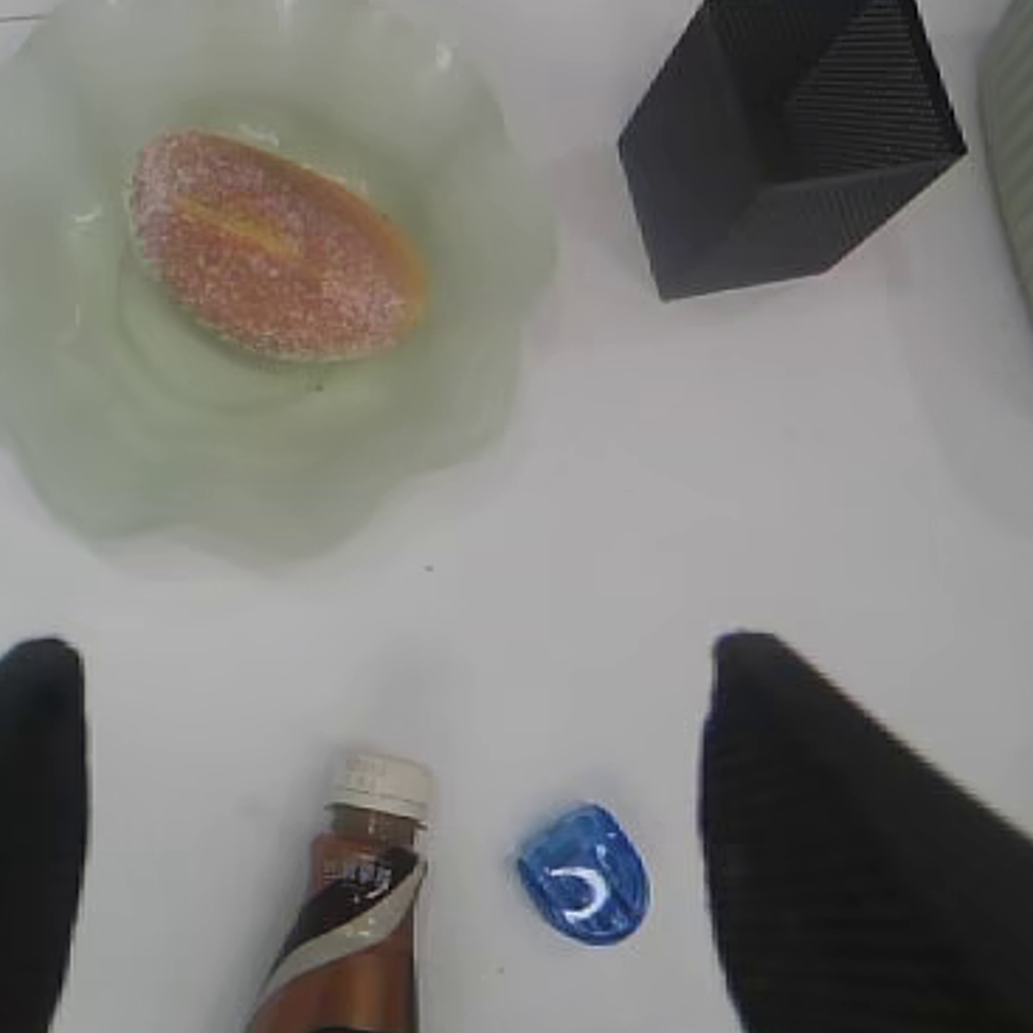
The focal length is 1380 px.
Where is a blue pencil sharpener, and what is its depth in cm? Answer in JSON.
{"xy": [586, 868], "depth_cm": 45.8}
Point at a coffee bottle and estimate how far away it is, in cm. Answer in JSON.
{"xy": [350, 969], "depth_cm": 41.5}
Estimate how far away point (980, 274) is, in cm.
56.0
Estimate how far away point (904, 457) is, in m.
0.534
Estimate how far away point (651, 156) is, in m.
0.524
